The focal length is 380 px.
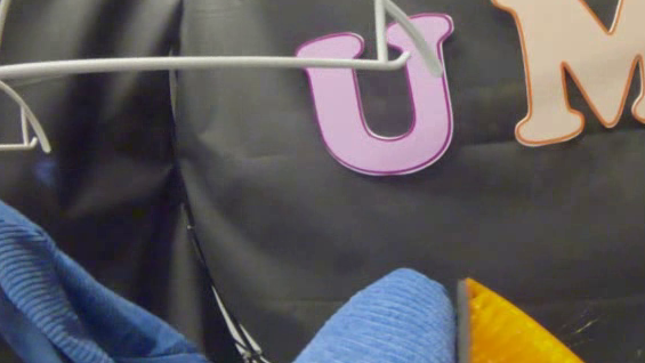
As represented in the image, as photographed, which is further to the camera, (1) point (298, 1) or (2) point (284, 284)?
(2) point (284, 284)

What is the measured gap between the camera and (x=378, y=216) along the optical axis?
63.3cm

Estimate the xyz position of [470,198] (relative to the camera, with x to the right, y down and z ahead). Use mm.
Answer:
(238, 34, 557)

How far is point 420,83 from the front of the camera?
0.546m

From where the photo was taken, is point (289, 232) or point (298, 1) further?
point (289, 232)

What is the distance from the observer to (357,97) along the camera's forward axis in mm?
608

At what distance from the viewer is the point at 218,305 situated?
88.1 cm

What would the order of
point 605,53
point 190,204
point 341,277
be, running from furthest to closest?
point 190,204, point 341,277, point 605,53

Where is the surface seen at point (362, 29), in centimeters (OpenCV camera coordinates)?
(5.6, -29.3, 57.4)

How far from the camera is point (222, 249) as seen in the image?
818 millimetres

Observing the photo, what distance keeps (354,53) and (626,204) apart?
1.807 ft

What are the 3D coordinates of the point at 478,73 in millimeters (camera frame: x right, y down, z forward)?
(234, -187, 497)

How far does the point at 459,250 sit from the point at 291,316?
421 mm

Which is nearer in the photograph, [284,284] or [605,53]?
[605,53]

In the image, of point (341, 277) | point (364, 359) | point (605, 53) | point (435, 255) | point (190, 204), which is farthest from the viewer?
point (190, 204)

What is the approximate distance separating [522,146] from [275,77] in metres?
0.466

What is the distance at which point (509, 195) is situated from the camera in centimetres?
52.8

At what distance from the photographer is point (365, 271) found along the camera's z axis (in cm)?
66.7

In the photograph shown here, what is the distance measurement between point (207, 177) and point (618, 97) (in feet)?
2.650

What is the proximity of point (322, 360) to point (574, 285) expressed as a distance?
0.615 m

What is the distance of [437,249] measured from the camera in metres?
0.602

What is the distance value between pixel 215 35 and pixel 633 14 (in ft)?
2.639

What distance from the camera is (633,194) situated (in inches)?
16.88
